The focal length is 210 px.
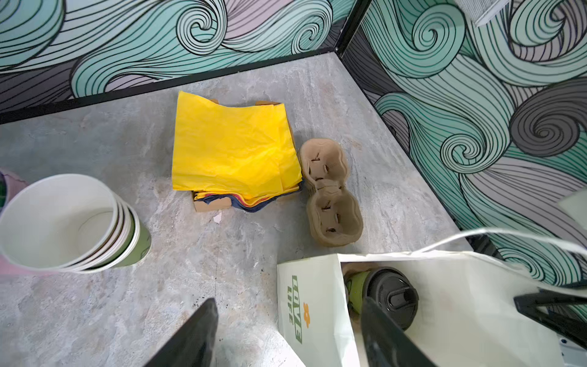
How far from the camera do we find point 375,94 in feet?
2.358

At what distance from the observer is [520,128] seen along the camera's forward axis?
479mm

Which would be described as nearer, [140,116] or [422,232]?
[140,116]

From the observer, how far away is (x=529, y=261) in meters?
0.560

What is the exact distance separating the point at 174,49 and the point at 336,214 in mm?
500

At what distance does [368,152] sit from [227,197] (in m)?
0.420

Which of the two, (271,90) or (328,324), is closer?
(328,324)

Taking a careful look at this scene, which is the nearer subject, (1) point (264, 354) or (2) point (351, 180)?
(1) point (264, 354)

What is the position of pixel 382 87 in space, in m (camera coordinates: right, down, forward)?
(0.313, -0.316, 0.691)

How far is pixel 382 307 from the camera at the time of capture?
27.6 cm

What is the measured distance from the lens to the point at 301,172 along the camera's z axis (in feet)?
1.412

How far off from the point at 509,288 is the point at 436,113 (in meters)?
0.516

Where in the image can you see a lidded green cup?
(392, 296)

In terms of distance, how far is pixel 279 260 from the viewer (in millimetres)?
413

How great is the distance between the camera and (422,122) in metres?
0.637

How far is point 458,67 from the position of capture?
0.522 m

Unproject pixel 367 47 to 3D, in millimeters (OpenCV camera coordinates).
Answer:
(258, -434, 678)

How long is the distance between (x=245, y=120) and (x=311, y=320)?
0.381 m
